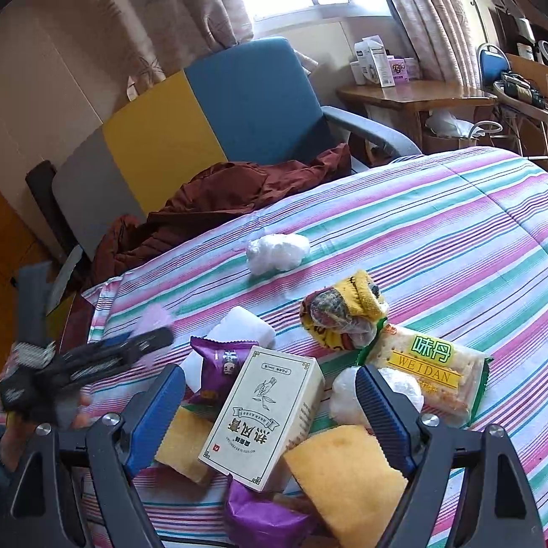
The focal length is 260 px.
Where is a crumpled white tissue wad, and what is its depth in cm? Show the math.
Position in the image: (275, 253)
Edges: (246, 259), (310, 246)
Size in pixels = sqrt((310 - 246)^2 + (259 - 246)^2) = 65 px
Real size ≈ 7.5 cm
Depth = focal length * real size / size in pixels = 260 * 7.5 / 65 = 30.0 cm
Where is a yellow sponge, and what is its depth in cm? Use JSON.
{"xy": [342, 475], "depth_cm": 10.9}
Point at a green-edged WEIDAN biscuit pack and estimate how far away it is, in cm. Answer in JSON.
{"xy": [430, 371], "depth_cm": 15.7}
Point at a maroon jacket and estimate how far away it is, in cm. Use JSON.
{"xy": [224, 194], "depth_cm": 49.4}
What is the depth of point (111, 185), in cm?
80.0
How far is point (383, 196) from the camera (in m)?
0.325
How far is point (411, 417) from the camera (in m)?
0.072
